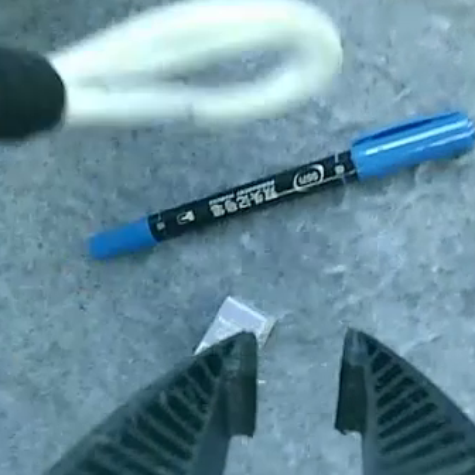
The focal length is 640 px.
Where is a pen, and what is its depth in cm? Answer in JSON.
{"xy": [446, 136], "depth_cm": 21.0}
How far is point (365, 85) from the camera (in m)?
0.227
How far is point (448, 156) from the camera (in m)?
0.215
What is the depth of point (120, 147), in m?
0.243
